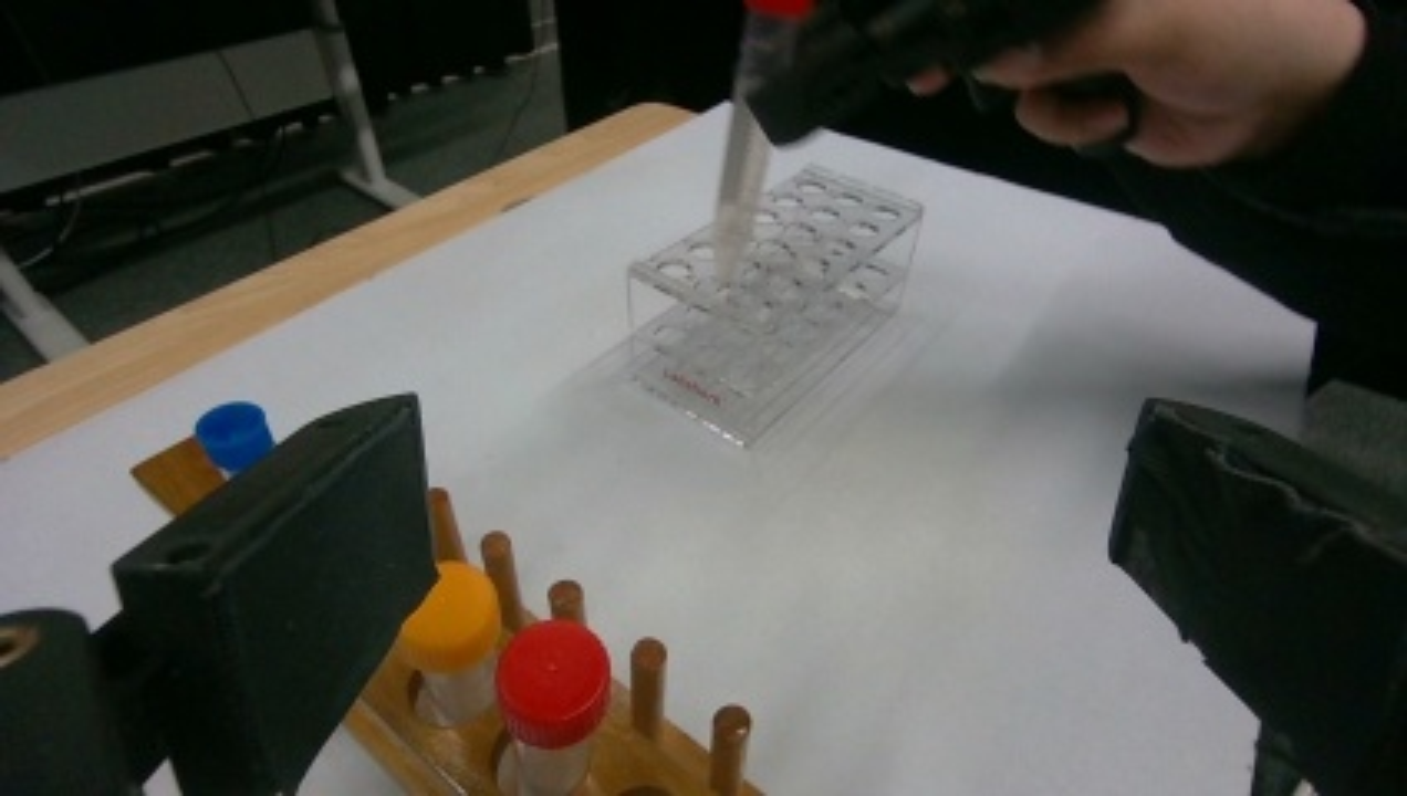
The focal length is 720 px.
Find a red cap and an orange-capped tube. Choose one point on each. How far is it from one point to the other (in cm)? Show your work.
Red cap: at (555, 661), depth ≈ 13.1 cm
Orange-capped tube: at (446, 641), depth ≈ 14.3 cm
Gap in the image plane ≈ 2.4 cm
Depth gap = 14.3 - 13.1 = 1.2 cm
Distance = √(gap in the image plane² + depth gap²) = √(2.4² + 1.2²) = 2.7 cm
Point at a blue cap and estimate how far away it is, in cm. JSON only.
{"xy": [230, 426], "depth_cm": 19.0}
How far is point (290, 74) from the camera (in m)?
1.593
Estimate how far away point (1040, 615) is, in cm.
29.2
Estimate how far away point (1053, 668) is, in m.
0.275
